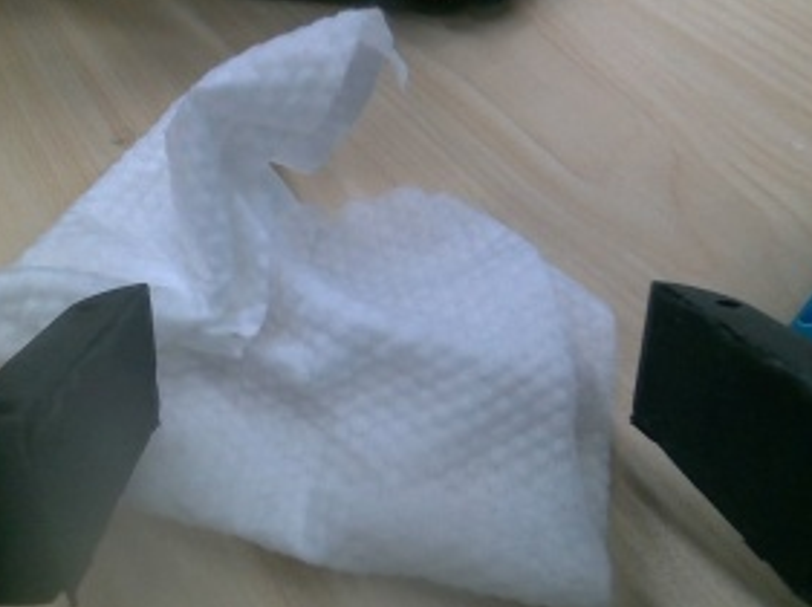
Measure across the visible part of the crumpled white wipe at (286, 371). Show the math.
Physical size ≈ 9.8 cm
Endpoints: (113, 169), (474, 591)
Apparent size = √((474 - 113)² + (591 - 169)²) = 555 px
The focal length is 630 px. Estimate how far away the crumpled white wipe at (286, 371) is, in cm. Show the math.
Distance from the camera = focal length · physical size / apparent size = 630 · 9.8 / 555 = 11.1 cm
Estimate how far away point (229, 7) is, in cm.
18.2
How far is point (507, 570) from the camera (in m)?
0.101
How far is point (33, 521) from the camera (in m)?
0.060
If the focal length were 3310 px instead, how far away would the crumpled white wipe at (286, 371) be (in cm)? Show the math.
Distance from the camera = focal length · physical size / apparent size = 3310 · 9.8 / 555 = 58.4 cm
